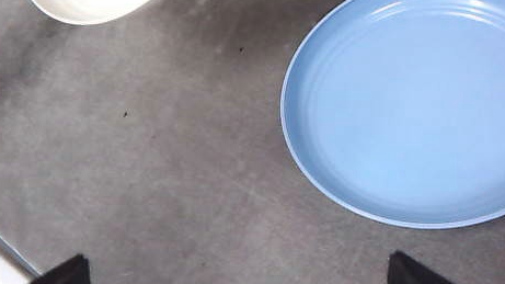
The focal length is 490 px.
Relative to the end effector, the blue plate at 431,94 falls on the right.
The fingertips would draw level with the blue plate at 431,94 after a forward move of 9.5 inches.
